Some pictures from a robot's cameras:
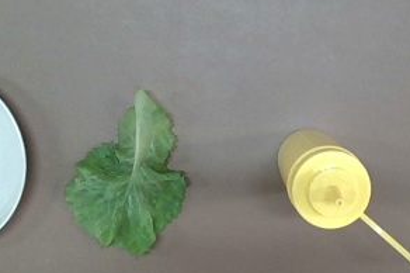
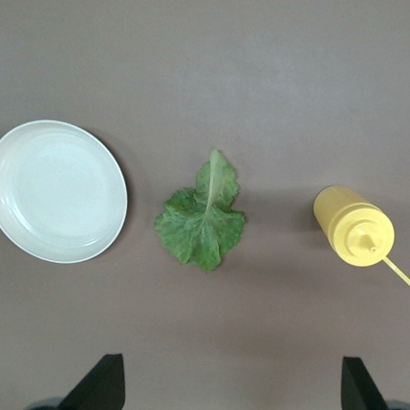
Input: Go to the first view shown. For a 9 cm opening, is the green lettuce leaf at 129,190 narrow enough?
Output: no
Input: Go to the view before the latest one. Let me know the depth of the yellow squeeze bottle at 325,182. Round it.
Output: 41 cm
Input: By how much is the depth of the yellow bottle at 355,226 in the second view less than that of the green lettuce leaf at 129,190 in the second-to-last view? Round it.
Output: 20 cm
